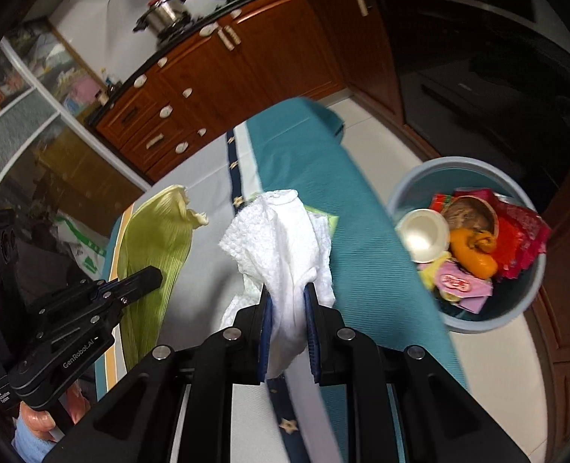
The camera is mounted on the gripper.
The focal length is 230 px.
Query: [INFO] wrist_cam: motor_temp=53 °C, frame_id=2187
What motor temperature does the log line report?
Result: 53 °C
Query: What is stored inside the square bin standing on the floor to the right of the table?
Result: The bin is round, not square; it holds colourful mixed items.
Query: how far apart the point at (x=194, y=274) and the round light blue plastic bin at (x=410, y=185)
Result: 31.4 centimetres
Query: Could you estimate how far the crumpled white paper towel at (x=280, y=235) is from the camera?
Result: 11.4 centimetres
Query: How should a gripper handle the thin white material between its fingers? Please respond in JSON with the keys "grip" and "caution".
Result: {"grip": "light pinch", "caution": "avoid pulling sharply, as it may tear"}
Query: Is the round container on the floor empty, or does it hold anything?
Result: The round container holds a number of assorted items.
